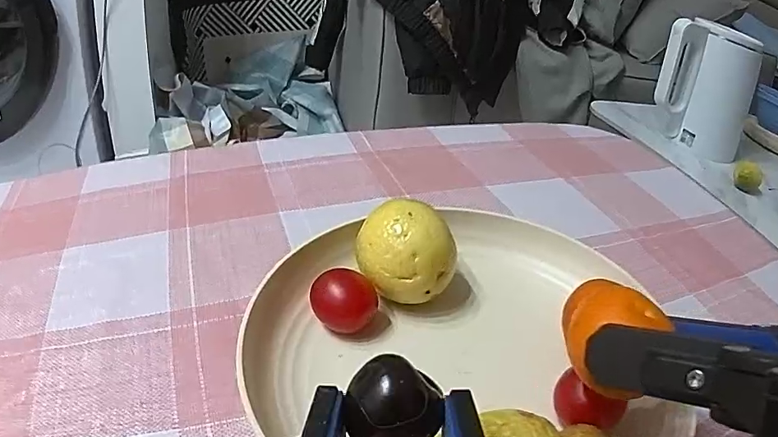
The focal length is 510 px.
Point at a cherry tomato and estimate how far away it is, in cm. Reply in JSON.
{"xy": [342, 299], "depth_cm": 22.1}
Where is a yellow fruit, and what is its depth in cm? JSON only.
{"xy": [405, 250], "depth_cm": 22.4}
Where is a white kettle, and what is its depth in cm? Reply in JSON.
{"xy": [706, 85], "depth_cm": 66.4}
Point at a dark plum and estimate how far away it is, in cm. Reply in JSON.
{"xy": [393, 413], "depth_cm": 10.7}
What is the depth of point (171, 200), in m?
0.321
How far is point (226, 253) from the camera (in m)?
0.280
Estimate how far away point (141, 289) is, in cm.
25.0
